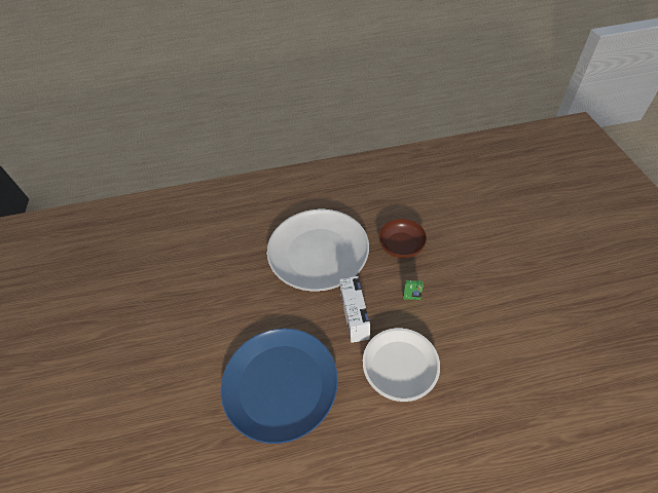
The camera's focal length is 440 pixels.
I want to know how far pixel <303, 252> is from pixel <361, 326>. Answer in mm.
236
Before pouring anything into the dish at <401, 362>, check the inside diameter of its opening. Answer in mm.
118
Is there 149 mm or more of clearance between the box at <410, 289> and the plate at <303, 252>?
no
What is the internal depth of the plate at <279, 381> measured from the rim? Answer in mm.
16
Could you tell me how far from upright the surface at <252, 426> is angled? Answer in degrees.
61
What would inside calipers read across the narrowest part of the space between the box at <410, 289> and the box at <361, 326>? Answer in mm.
80
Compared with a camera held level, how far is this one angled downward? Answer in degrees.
52
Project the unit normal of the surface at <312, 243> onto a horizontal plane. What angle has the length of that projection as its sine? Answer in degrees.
0
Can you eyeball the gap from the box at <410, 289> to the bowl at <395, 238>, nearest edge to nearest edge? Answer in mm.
74
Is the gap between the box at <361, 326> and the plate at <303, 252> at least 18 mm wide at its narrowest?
no
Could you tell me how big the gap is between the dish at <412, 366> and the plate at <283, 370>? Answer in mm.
43
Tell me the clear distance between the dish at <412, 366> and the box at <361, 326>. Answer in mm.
10
